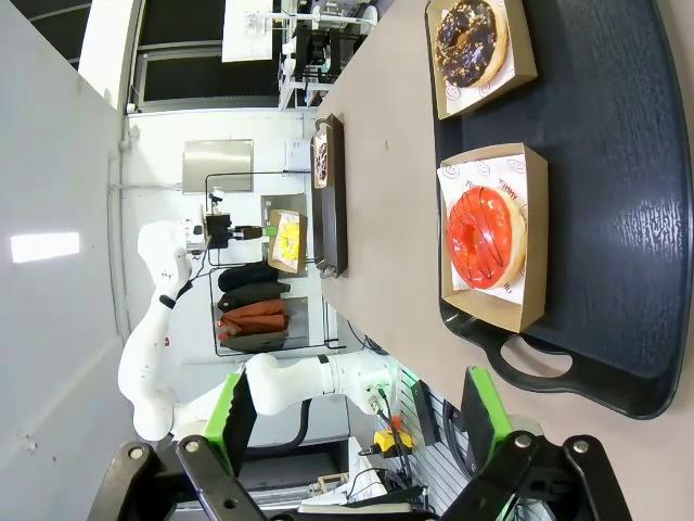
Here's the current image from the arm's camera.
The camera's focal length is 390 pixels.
The additional distance from the camera to the spot at pixel (x=204, y=77), beyond the spot at pixel (x=635, y=466), is 3.20 m.
The additional distance from the camera to the spot at pixel (x=281, y=33), beyond the spot at pixel (x=31, y=202), is 1.28 m.
The additional distance from the camera to the spot at pixel (x=182, y=43), beyond the spot at pixel (x=396, y=422), is 2.25 m.
In the real scene, the spot at pixel (x=281, y=33) and the spot at pixel (x=396, y=422) are separated by 3.37 m, point to point.
The camera sees the spot at pixel (x=115, y=77) at a depth of 2.82 m.
The distance separating the spot at pixel (x=115, y=77) and the spot at pixel (x=204, y=77) is roughly 0.91 m.
The real-world distance between the spot at pixel (x=31, y=202) and the spot at pixel (x=182, y=43) is approximately 2.34 m.
